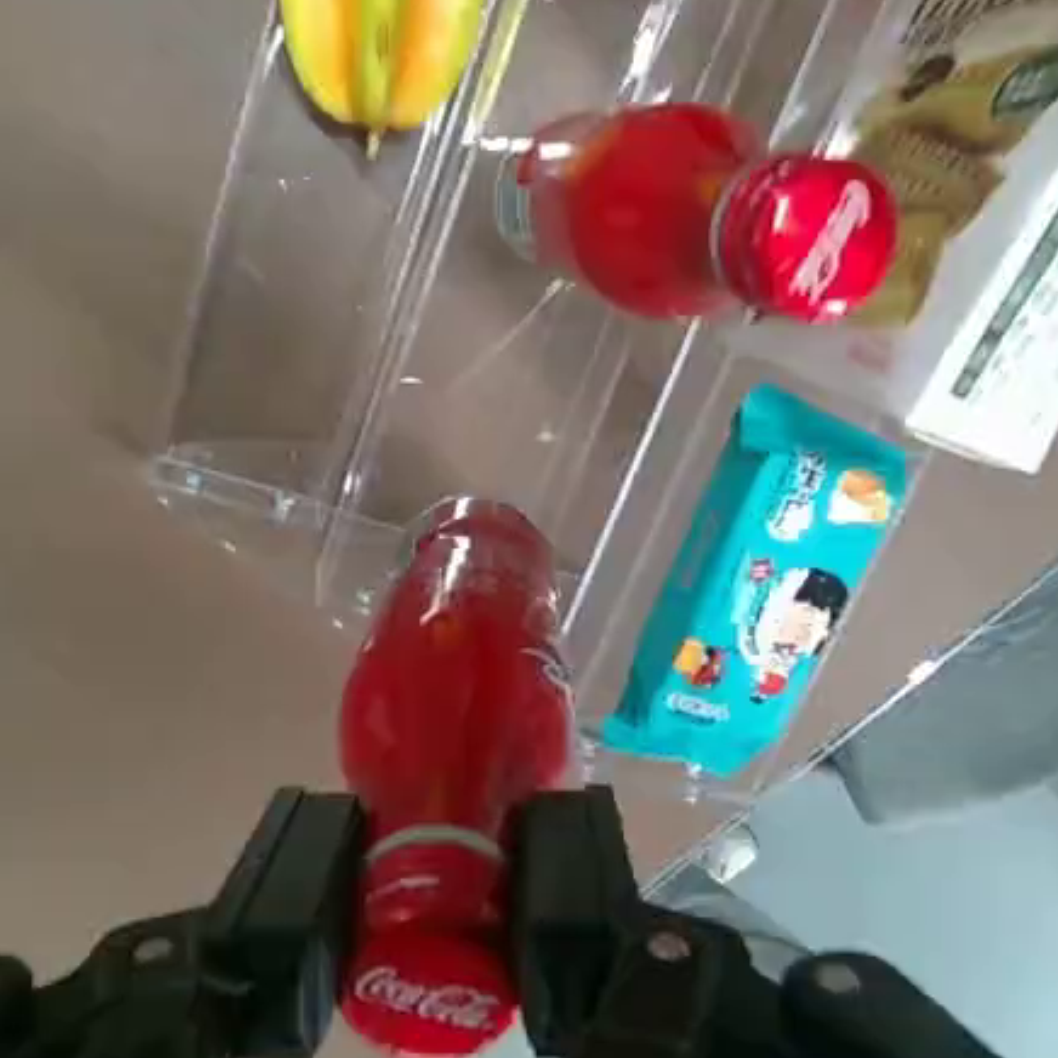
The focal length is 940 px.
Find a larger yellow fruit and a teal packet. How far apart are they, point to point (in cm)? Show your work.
Larger yellow fruit: pixel (377, 20), depth: about 30.7 cm
Teal packet: pixel (753, 590), depth: about 27.1 cm
Offset in the image plane: about 21.8 cm
Depth offset = 30.7 - 27.1 = 3.6 cm
Distance = sqrt(offset in the image plane^2 + depth offset^2) = sqrt(21.8^2 + 3.6^2) = 22.1 cm
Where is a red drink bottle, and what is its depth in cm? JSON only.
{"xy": [457, 687], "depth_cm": 15.5}
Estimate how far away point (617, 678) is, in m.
0.302
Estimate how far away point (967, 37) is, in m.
0.216
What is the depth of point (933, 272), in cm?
19.6
